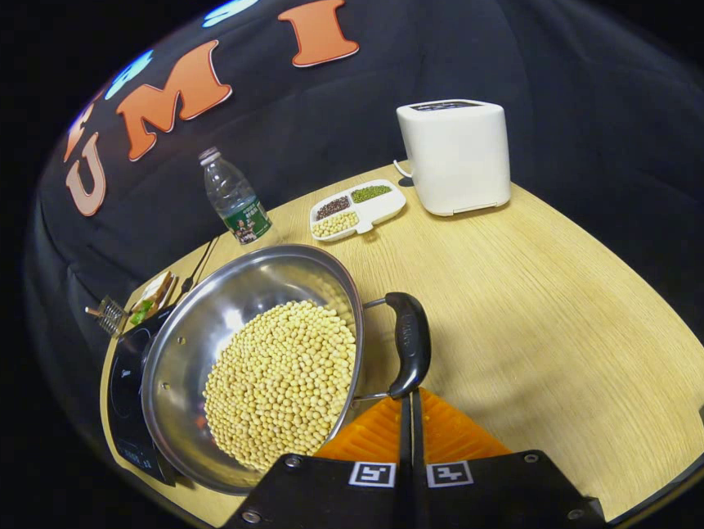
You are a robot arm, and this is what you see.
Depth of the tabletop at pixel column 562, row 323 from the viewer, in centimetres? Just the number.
15.8

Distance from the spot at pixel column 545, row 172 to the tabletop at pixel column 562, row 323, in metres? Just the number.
0.687

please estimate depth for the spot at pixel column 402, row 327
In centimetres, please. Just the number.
13.6

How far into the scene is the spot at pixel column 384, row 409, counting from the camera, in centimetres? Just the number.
11.1

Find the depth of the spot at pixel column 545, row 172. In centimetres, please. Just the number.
57.7

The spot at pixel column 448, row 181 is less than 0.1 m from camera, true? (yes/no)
No.

